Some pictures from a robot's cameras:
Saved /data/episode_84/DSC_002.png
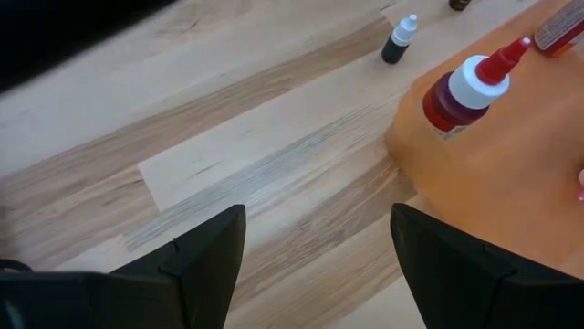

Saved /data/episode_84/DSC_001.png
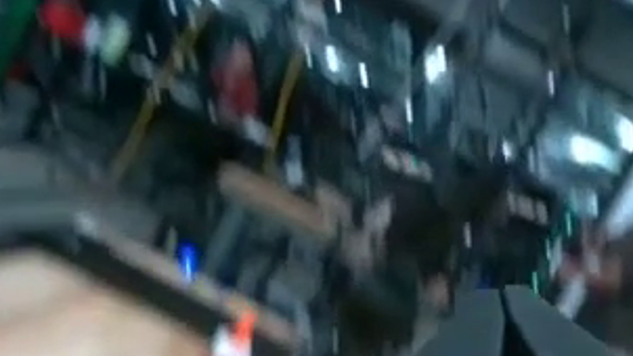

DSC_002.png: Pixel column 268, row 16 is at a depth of 0.284 meters.
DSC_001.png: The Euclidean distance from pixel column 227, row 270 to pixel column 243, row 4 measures 2.571 meters.
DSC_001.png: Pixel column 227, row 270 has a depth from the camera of 2.527 meters.
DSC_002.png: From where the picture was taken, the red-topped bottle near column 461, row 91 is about 0.179 meters away.
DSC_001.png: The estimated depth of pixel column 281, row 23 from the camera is 4.584 meters.
